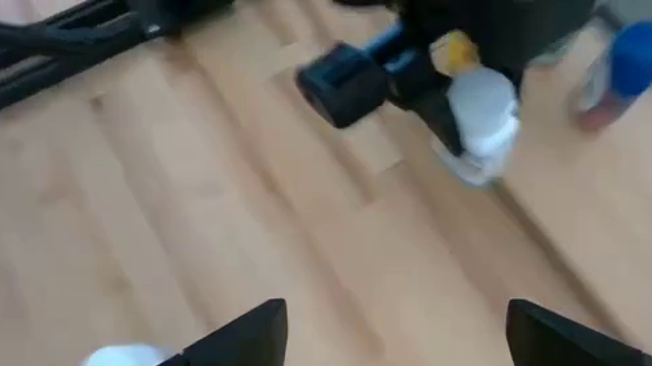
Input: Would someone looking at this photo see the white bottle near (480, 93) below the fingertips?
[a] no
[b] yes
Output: [a]
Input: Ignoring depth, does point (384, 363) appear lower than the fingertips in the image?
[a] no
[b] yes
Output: [b]
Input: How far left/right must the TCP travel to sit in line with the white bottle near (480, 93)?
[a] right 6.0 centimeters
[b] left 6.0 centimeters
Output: [a]
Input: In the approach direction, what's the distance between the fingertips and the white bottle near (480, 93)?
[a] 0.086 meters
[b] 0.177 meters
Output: [b]
